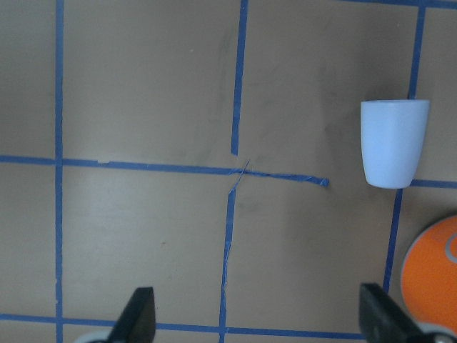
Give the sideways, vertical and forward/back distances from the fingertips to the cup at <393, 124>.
right: 17.8cm, then up: 9.0cm, then forward: 24.3cm
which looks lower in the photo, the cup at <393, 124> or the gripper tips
the gripper tips
